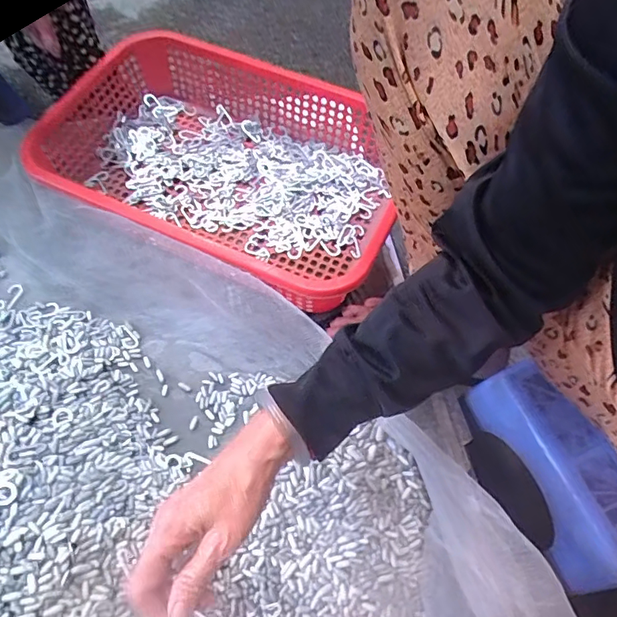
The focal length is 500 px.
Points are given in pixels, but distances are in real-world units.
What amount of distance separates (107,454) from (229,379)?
0.497 ft

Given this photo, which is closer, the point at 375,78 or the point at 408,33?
the point at 408,33

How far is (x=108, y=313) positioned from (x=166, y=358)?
0.327 feet

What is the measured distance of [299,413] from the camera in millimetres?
340

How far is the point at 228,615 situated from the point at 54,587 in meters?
0.155

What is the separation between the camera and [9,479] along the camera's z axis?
0.431 meters

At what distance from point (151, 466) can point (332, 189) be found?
42.6 centimetres

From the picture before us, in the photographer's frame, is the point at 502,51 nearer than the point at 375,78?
Yes

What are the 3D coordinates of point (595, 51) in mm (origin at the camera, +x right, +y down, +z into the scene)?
(131, -117, 226)

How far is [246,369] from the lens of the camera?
588mm

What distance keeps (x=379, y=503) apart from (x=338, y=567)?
0.070 meters

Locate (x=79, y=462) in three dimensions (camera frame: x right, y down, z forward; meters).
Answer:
(-0.222, 0.149, 0.482)

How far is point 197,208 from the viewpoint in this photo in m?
0.691

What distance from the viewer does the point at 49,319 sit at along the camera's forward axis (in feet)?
1.979

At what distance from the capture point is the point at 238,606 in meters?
0.462

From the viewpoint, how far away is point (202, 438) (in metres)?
0.547

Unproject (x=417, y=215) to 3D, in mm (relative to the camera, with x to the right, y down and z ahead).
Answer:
(91, -78, 415)

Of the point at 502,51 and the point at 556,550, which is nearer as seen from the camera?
the point at 502,51

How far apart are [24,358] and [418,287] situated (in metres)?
0.450

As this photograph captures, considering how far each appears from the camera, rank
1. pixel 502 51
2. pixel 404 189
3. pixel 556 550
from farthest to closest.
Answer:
pixel 556 550, pixel 404 189, pixel 502 51

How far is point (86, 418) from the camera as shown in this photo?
20.36 inches

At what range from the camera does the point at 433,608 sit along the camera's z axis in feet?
1.508

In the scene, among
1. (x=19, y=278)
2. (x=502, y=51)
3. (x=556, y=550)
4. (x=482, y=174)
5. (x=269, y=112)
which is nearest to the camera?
(x=502, y=51)
